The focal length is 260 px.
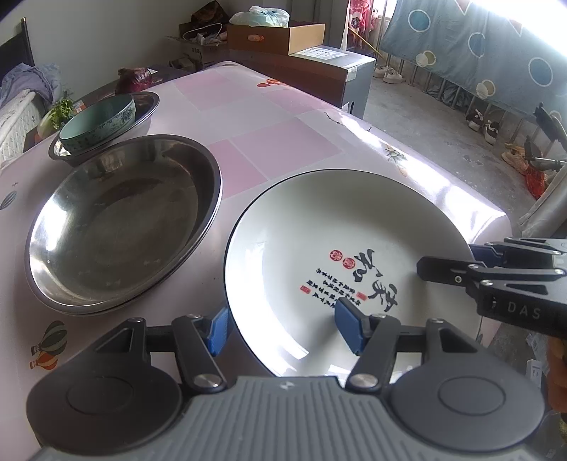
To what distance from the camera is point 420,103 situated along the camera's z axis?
1.639m

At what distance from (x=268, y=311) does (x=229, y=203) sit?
0.119m

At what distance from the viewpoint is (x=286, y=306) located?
162 mm

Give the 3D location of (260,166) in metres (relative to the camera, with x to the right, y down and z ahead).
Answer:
(-0.027, -0.080, 0.269)

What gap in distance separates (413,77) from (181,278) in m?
2.561

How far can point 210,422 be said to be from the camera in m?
0.046

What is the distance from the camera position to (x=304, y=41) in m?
0.875

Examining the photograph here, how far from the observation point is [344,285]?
17.6cm

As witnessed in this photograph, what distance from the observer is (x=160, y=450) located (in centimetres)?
3.6

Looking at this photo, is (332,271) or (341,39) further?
(341,39)

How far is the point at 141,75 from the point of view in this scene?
1.535 feet

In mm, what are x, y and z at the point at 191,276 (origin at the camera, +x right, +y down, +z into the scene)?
(-71, 25, 188)

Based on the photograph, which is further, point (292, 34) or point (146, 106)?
point (292, 34)

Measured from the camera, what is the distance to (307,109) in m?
0.354

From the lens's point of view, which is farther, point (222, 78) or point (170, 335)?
point (222, 78)

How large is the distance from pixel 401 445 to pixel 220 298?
15.6cm

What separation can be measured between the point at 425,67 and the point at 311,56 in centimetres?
155.5

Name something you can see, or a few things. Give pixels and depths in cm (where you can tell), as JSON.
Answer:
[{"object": "pink table", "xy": [269, 106], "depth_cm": 35.6}, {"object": "green bowl", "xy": [97, 122]}, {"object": "steel basin", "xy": [121, 220], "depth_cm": 21.3}, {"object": "white plate", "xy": [330, 248], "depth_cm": 18.9}]
